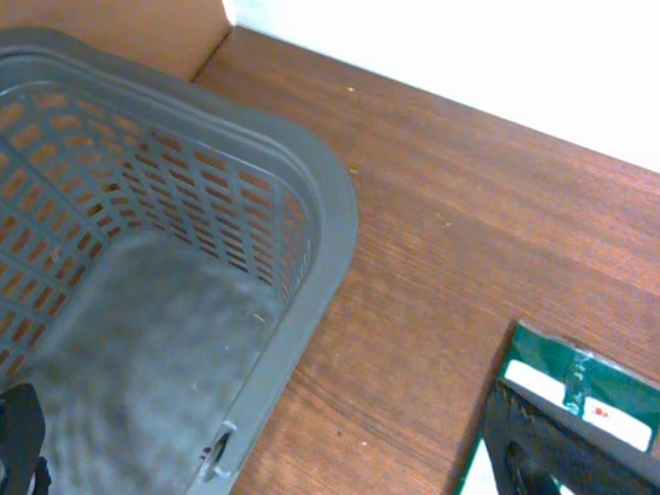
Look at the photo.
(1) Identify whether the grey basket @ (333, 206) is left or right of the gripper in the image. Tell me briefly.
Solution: Right, that's it.
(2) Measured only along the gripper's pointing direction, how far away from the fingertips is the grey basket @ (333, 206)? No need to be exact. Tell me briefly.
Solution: Roughly 137 mm ahead of the tips.
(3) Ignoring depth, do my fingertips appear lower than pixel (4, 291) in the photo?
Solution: Yes.
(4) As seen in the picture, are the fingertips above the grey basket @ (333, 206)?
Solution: No.
